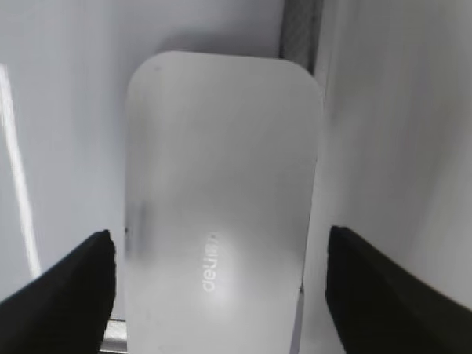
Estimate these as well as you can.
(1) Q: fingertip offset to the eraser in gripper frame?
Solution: right 1 mm / up 4 mm / forward 18 mm
